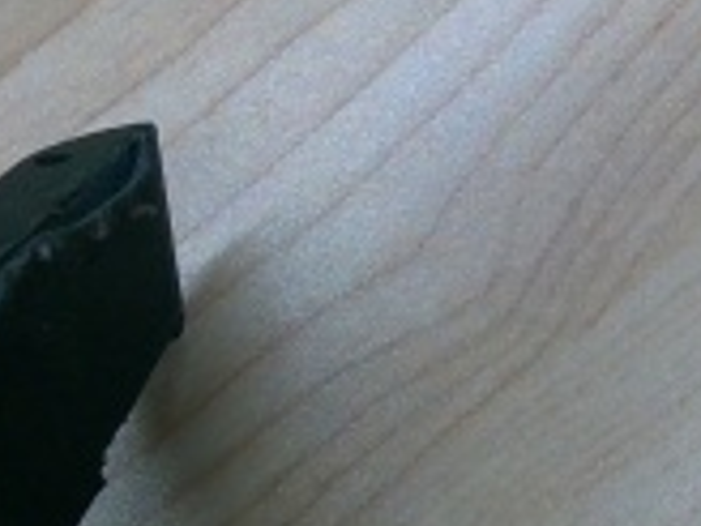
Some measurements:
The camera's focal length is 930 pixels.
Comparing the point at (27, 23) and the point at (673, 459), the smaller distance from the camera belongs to the point at (673, 459).
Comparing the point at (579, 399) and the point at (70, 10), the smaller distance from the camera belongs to the point at (579, 399).
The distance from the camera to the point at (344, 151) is 10.7 cm.
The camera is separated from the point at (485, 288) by 9.8 cm.
